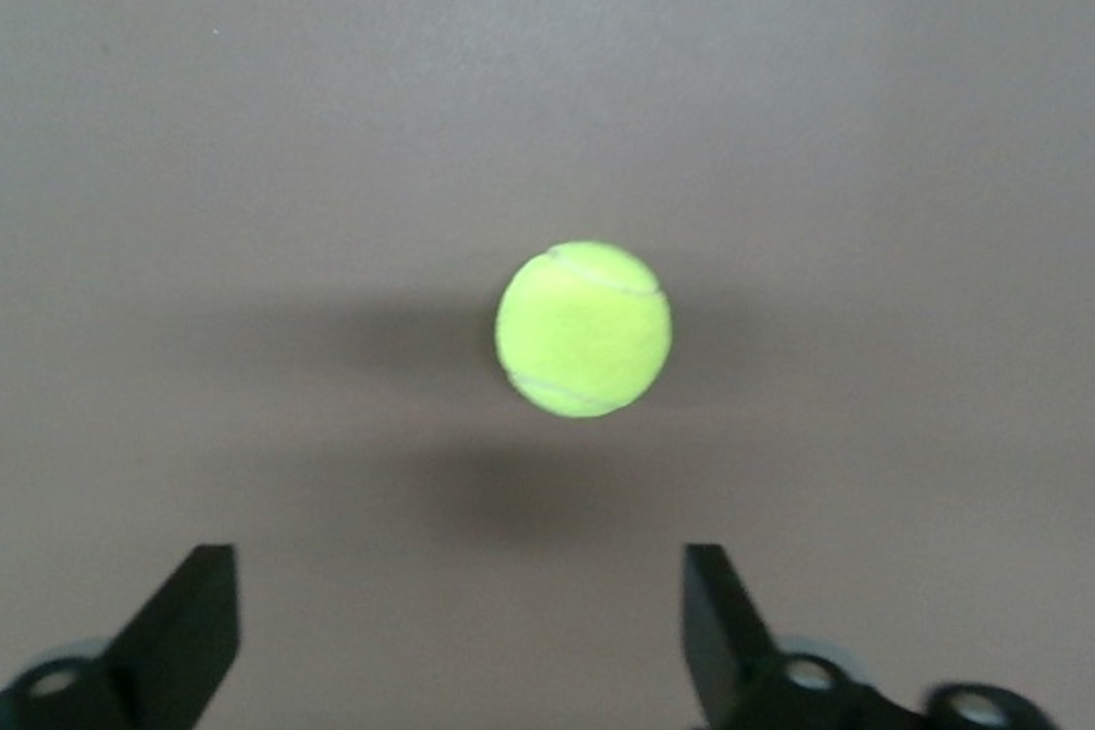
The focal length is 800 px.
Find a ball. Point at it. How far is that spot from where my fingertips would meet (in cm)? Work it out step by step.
Where the fingertips would meet: pixel (461, 562), depth ≈ 16.4 cm
Ball: pixel (584, 330), depth ≈ 28.4 cm
Ahead = object depth - fingertip depth = 28.4 - 16.4 = 12.0 cm
Right of the fingertips ≈ 3.6 cm
Down from the fingertips ≈ -3.7 cm
Distance = √(ahead² + right² + down²) = √(12.0² + 3.6² + (-3.7)²) = 13.1 cm
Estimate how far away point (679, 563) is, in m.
0.344
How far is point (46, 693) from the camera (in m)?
0.102
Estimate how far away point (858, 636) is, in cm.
34.6
